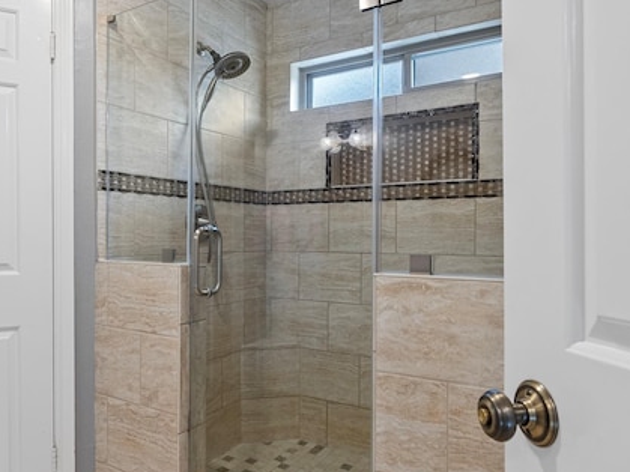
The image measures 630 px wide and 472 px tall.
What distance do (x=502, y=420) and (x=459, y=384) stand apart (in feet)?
2.37

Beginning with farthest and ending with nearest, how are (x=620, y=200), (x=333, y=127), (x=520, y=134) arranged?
(x=333, y=127)
(x=520, y=134)
(x=620, y=200)

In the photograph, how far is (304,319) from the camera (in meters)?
1.94

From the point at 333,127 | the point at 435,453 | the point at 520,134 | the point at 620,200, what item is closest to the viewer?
the point at 620,200

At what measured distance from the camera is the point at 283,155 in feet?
6.28

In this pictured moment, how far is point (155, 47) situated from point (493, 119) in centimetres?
134

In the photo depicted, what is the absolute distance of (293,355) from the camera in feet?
6.48

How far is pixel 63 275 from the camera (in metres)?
1.88

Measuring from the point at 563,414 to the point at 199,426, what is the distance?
5.02 ft

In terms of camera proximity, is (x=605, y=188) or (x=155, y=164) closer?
(x=605, y=188)

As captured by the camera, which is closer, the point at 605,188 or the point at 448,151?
the point at 605,188

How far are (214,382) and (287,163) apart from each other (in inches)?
34.9

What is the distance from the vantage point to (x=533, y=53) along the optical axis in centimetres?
60

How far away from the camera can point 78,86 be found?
191 centimetres

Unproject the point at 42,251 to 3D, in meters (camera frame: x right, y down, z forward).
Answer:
(-1.03, 0.06, 1.85)

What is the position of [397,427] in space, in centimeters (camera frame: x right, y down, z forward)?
(22, 52, 139)

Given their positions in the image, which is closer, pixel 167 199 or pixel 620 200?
pixel 620 200

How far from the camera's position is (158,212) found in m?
1.95

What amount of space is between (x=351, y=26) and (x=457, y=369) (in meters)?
1.09

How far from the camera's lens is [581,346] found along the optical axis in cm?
56

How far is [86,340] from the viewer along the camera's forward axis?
1950mm

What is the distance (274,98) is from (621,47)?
5.02 ft

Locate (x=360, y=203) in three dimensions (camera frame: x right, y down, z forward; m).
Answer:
(0.14, -0.11, 1.63)
